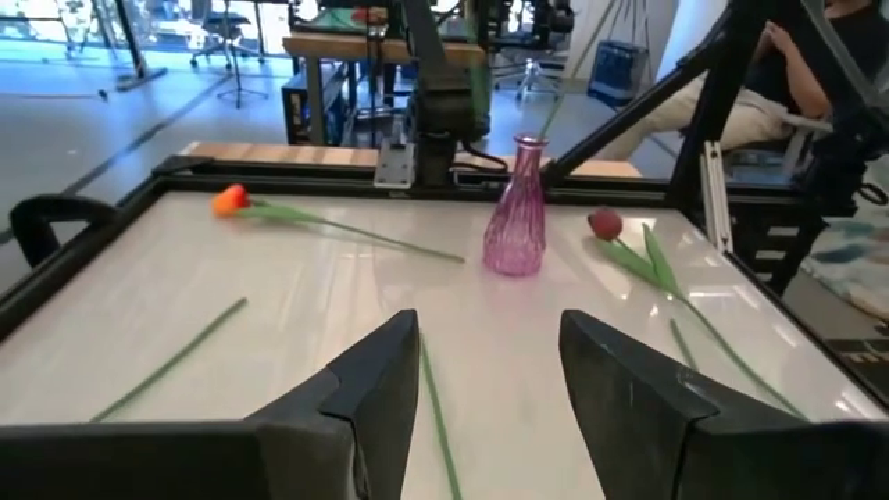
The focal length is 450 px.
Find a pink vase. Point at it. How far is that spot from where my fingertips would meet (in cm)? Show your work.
Where the fingertips would meet: pixel (490, 333), depth ~ 11.0 cm
Pink vase: pixel (514, 221), depth ~ 47.7 cm
Ahead = object depth - fingertip depth = 47.7 - 11.0 = 36.7 cm
Right of the fingertips ~ 5.9 cm
Down from the fingertips ~ -5.4 cm
Straight-line distance = sqrt(ahead**2 + right**2 + down**2) = sqrt(36.7**2 + 5.9**2 + (-5.4)**2) = 37.6 cm
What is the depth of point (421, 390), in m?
0.353
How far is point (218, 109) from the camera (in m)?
3.374
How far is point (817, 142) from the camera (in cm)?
67.2
